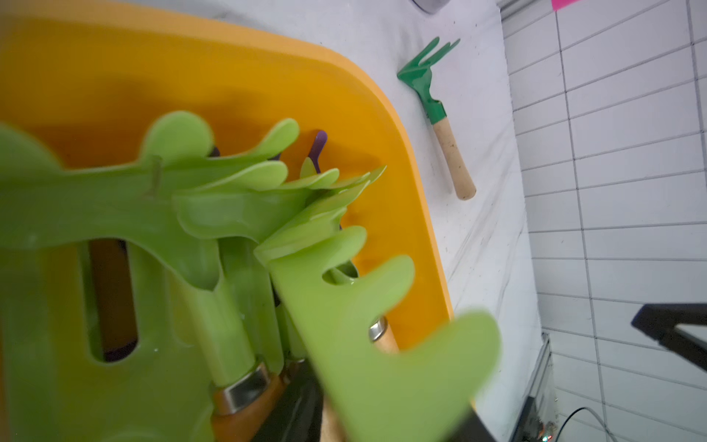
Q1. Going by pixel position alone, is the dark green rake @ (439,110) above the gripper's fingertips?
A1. yes

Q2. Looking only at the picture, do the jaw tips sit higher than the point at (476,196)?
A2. no

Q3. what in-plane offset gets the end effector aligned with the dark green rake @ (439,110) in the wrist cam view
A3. right by 8.3 cm; up by 6.7 cm

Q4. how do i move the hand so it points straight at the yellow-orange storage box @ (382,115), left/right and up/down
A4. right by 1.0 cm; up by 7.6 cm

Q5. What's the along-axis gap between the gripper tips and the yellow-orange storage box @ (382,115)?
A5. around 6.7 cm

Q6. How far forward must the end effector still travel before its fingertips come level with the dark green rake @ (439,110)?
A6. around 22.3 cm

